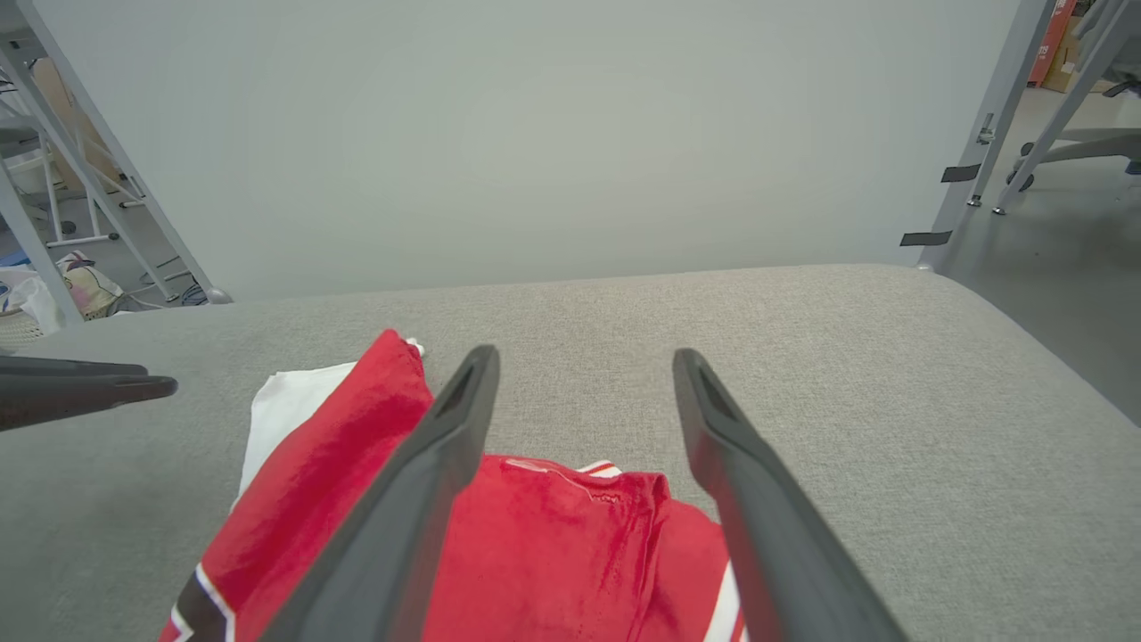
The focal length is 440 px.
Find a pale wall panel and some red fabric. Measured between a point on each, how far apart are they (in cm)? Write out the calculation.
Pale wall panel: pixel (535, 134), depth ≈ 56.9 cm
Red fabric: pixel (553, 535), depth ≈ 19.9 cm
Gap in the image plane ≈ 34.2 cm
Depth gap = 56.9 − 19.9 = 37.0 cm
Straight-line distance = √(gap in the image plane² + depth gap²) = √(34.2² + 37.0²) = 50.4 cm
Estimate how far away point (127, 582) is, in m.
0.23
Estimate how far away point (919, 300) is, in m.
0.39
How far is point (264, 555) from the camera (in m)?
0.18
